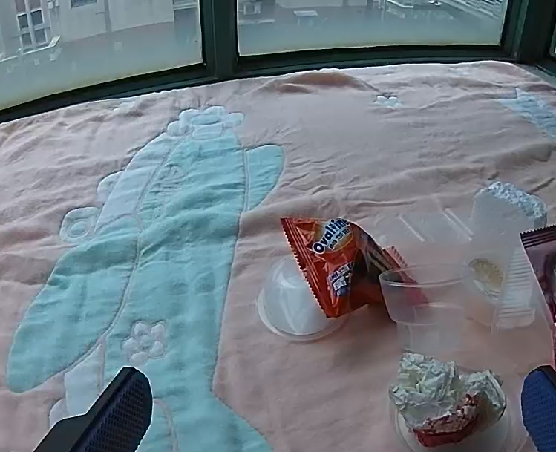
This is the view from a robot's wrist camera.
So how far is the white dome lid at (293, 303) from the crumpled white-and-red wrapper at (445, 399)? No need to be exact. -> 15 cm
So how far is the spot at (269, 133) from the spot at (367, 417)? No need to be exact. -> 38 cm
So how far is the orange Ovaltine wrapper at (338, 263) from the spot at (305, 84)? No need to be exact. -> 44 cm
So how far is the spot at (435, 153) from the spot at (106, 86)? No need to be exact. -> 52 cm
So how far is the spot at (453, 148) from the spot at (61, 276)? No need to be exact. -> 45 cm
